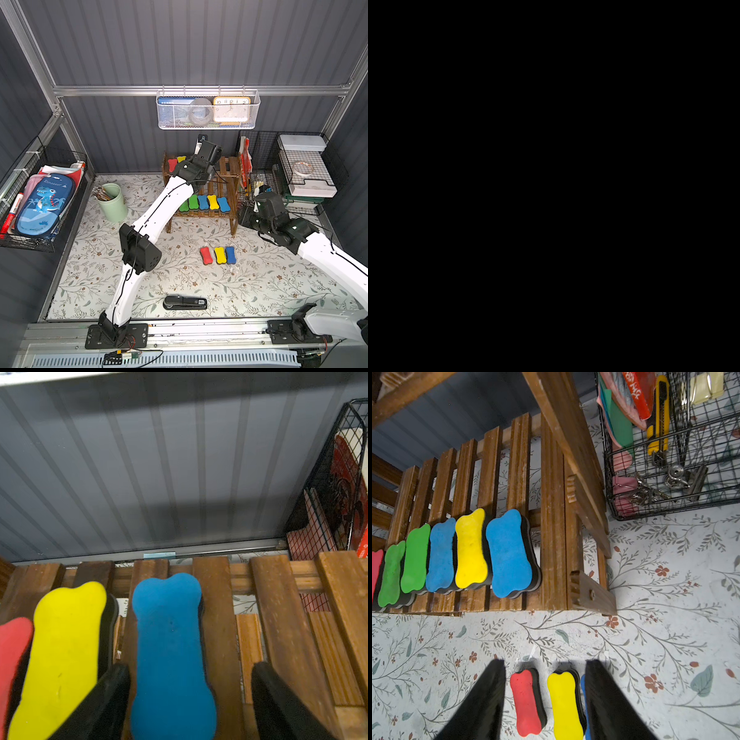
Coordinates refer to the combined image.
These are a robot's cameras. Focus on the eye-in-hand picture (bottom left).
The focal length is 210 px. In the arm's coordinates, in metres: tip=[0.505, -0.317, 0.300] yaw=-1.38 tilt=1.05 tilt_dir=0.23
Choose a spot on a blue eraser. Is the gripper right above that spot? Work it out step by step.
Blue eraser: at (171, 642)
Where the gripper would land: (187, 672)
Offset right in the picture ~ -0.007 m
Offset up in the picture ~ 0.012 m
Picture right, in the arm's axes = (cos(yaw), sin(yaw)) = (cos(-1.38), sin(-1.38)) = (0.190, -0.982)
Picture up, in the arm's axes = (-sin(yaw), cos(yaw)) = (0.982, 0.190)
Move = offset right * picture right + offset up * picture up = -0.007 * (0.190, -0.982) + 0.012 * (0.982, 0.190) = (0.010, 0.009) m
Target = tip + move = (0.505, -0.317) + (0.010, 0.009) = (0.515, -0.308) m
Distance to move = sqrt(0.010**2 + 0.009**2) = 0.013 m
Lined up (within 0.02 m)? 0.013 < 0.02, so yes
